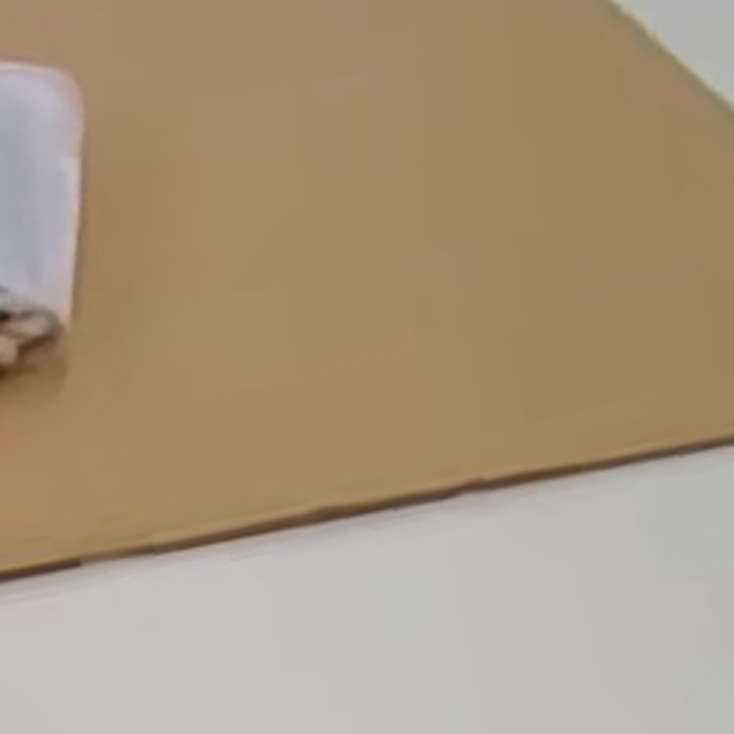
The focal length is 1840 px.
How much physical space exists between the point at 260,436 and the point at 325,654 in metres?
0.064

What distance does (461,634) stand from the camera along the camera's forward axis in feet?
1.526

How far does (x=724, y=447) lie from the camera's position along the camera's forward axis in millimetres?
497

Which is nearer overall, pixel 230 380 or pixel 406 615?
pixel 406 615

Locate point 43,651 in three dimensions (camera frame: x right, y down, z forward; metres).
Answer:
(-0.077, 0.068, 0.441)

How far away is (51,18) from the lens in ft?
2.331

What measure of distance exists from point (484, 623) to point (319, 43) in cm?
28.9

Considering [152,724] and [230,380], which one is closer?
[152,724]

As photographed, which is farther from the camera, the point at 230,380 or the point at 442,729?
the point at 230,380

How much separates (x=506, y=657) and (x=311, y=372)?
0.100 m

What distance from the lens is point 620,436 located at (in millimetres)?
495

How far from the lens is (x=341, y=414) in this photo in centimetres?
49.5

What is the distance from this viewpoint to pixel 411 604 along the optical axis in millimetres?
464

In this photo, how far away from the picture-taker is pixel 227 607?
0.455m

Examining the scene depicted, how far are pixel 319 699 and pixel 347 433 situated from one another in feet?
0.239

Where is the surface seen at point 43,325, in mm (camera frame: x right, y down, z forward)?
(-88, -11, 507)

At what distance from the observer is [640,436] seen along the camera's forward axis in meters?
0.496

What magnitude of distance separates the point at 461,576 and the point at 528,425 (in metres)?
0.052

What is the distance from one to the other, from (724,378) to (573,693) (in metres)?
0.104

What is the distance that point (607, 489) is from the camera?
0.484 metres

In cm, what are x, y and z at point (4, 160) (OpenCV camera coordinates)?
(-10.8, -6.2, 56.3)
